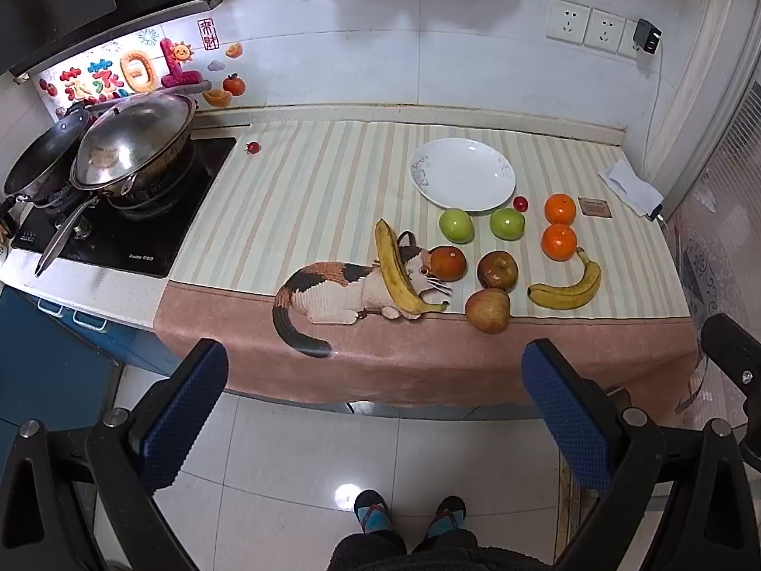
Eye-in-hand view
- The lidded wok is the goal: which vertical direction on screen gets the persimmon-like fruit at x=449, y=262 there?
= up
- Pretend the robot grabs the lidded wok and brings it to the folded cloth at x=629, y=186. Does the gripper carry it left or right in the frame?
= right
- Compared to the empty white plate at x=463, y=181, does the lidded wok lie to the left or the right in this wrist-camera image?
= left
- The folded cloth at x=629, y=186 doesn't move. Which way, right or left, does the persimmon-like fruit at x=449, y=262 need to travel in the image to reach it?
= right
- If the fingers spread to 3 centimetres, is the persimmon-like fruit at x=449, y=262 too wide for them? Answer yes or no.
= yes
